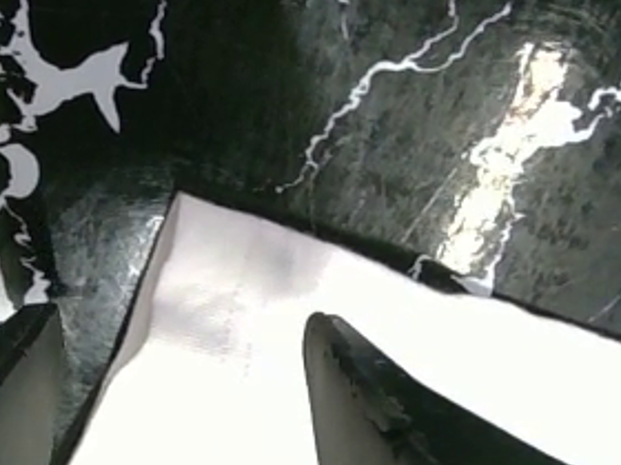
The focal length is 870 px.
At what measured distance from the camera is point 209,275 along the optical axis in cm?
15.8

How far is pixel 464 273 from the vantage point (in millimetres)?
171

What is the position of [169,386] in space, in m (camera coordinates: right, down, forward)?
(-0.028, 0.030, 0.169)

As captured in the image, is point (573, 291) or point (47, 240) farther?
point (573, 291)

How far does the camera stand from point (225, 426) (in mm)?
177

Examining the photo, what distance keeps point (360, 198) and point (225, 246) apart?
0.084ft

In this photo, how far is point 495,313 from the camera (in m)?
0.178

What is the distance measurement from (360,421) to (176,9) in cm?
6.8

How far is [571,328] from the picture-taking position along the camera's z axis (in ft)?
0.606

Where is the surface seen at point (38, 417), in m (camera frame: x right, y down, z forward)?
(-0.040, 0.027, 0.123)

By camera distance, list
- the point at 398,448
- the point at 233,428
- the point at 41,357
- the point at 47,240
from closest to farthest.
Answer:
the point at 398,448
the point at 41,357
the point at 47,240
the point at 233,428

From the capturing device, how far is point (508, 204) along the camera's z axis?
165mm

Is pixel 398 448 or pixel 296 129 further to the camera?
pixel 296 129

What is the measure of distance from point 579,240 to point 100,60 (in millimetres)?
97

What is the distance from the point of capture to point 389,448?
9.4cm

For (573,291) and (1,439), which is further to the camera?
(573,291)

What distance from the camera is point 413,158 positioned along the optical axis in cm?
15.5

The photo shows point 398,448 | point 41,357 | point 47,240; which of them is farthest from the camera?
point 47,240

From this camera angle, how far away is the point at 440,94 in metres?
0.150

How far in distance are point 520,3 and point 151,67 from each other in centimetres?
6.1

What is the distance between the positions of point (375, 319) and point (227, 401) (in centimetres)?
3.4

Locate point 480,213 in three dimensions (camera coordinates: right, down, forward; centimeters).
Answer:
(3.1, -0.4, 16.5)

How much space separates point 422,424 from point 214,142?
0.220 ft
